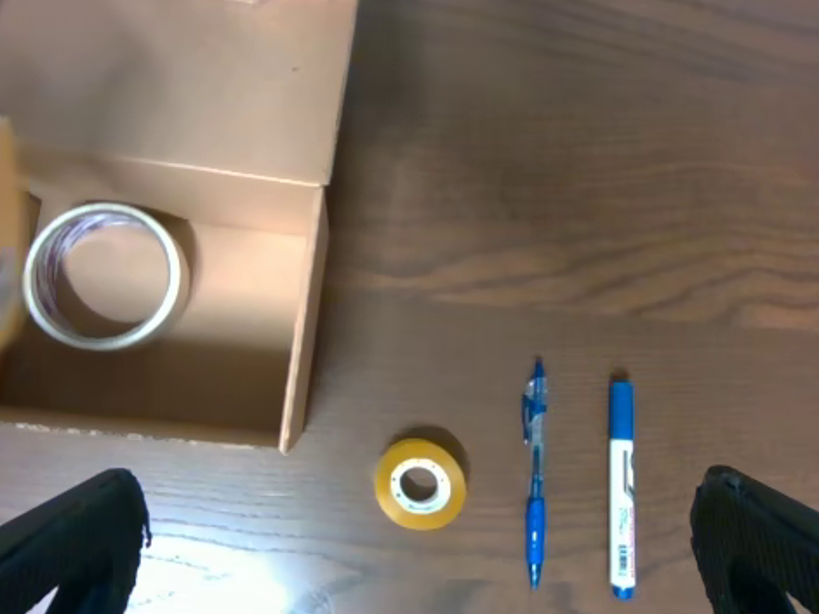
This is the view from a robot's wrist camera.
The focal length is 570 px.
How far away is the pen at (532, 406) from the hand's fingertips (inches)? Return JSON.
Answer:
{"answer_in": 11.6}
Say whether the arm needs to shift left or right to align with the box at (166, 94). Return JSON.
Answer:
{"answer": "left"}
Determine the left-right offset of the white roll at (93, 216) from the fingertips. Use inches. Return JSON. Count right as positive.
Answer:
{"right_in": -8.0}
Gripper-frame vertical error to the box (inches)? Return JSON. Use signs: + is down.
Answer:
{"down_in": -2.0}
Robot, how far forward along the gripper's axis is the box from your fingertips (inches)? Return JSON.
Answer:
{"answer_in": 9.4}
